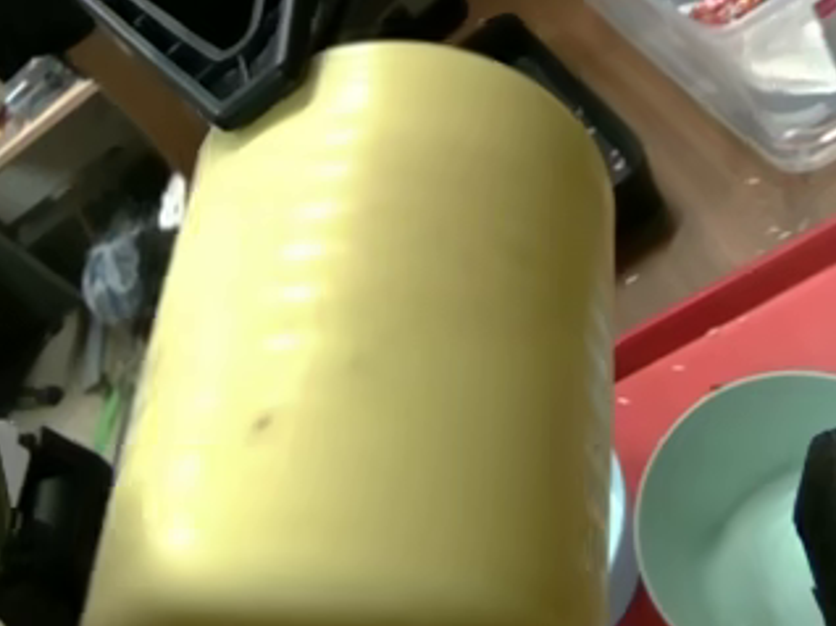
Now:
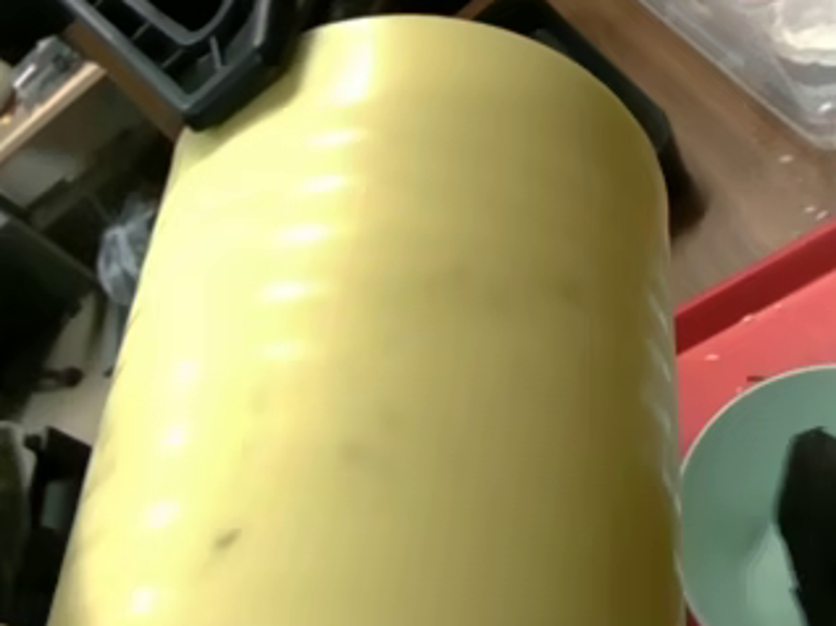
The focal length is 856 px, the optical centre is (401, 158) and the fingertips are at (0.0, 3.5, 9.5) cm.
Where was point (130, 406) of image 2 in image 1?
[174, 338]
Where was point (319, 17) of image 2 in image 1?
[328, 40]
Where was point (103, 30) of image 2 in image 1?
[140, 46]
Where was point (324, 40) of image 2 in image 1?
[332, 60]
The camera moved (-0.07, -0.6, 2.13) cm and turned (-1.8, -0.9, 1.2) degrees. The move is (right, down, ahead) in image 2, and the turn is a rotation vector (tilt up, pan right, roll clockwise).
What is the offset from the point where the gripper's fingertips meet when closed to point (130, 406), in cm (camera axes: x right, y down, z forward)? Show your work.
Same point in image 1: (174, 338)
Lens distortion: small
With the camera's turn undone = (174, 338) rotated by (1.8, 0.9, -1.2) degrees = (193, 314)
Parallax in y = 314 - 406 = -92 px
Pixels from centre = 314 - 158 = 156 px
Depth = (focal length * move down - pixels from centre * move ahead) / parallax = (856 * (-0.6) - 156 * 2.13) / (-92) = (-513.6 - 332.28) / (-92) = -845.88 / (-92) = 9.2 cm
Right of the camera = (x - centre x) * depth / focal length = (130 - 401) * 9.2 / 856 = -2.9 cm
Down from the camera = (y - centre y) * depth / focal length = (406 - 158) * 9.2 / 856 = 2.7 cm
Offset = (right, down, depth) - fingertips = (-2.9, 2.7, 9.2) - (0.0, 3.5, 9.5) = (-2.9, -0.8, -0.3) cm
Between the fingers? maybe
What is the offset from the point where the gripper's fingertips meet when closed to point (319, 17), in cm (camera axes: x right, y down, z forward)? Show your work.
Same point in image 1: (328, 40)
Lens distortion: small, but the point shifts too little to triangulate reliably
Estimated depth ≈ 11.7 cm
Right of the camera = (x - centre x) * depth / focal length = (319 - 401) * 11.7 / 856 = -1.1 cm
Down from the camera = (y - centre y) * depth / focal length = (17 - 158) * 11.7 / 856 = -1.9 cm
Offset = (right, down, depth) - fingertips = (-1.1, -1.9, 11.7) - (0.0, 3.5, 9.5) = (-1.1, -5.4, 2.2) cm
Between the fingers? no
